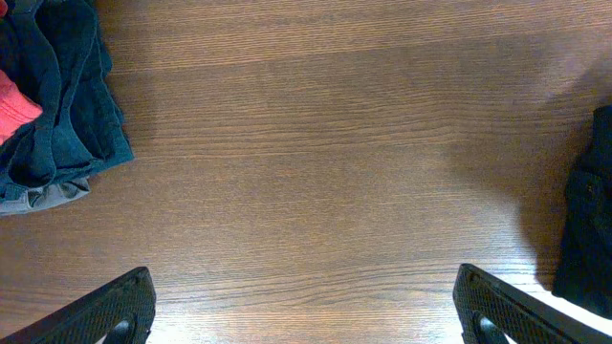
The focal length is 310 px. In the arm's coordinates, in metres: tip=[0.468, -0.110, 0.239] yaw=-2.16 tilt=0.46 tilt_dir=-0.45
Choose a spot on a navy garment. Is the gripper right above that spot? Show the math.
Navy garment: pixel (583, 278)
Spot straight below the gripper: (321, 203)
Gap right in the image ≈ 0.269 m
Gap up in the image ≈ -0.073 m
Image right, in the arm's axes = (cos(yaw), sin(yaw)) = (cos(-2.16), sin(-2.16)) = (-0.556, -0.831)
Image up, in the arm's axes = (-sin(yaw), cos(yaw)) = (0.831, -0.556)
Move = gap right × image right + gap up × image up = 0.269 × (-0.556, -0.831) + (-0.073) × (0.831, -0.556) = (-0.210, -0.183) m
Goal = tip + move = (0.468, -0.110) + (-0.210, -0.183) = (0.258, -0.293) m
Length of the move = √((-0.210)² + (-0.183)²) = 0.279 m
Lined up (within 0.02 m)? 0.279 ≥ 0.02, so no
